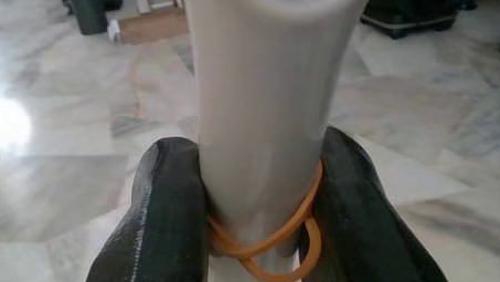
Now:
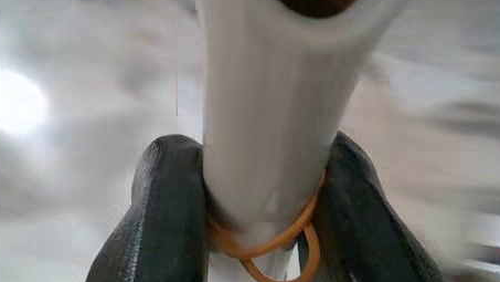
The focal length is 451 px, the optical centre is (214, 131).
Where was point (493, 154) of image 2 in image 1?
[474, 252]
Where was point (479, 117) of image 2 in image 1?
[462, 214]
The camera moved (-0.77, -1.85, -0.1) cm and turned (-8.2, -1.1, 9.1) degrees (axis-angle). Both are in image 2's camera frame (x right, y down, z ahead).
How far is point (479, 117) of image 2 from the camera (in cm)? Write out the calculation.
Same point in image 1: (462, 214)
Lens distortion: small
Corrected for the turn = (462, 214) rotated by (8.2, 1.1, -9.1) degrees = (476, 109)
Parallax in y = 109 - 117 = -8 px, too small to triangulate
Estimated depth: about 94.2 cm
